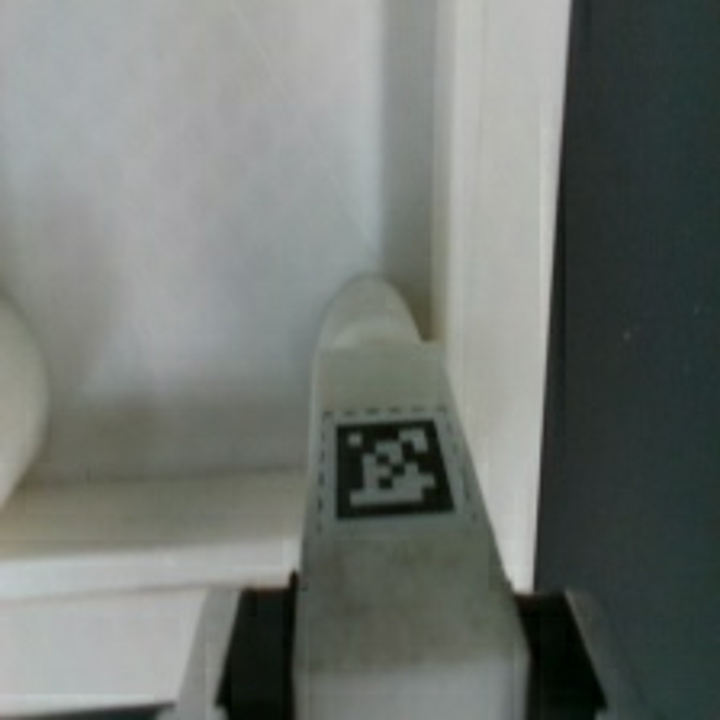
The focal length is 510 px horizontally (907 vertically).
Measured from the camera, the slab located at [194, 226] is 15.3 centimeters away.
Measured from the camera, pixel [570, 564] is 18.2 centimeters away.
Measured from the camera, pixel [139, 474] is 16.6 centimeters away.
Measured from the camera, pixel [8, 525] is 14.8 centimeters away.
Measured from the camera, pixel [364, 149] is 15.2 centimeters away.
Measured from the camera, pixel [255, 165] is 15.1 centimeters away.
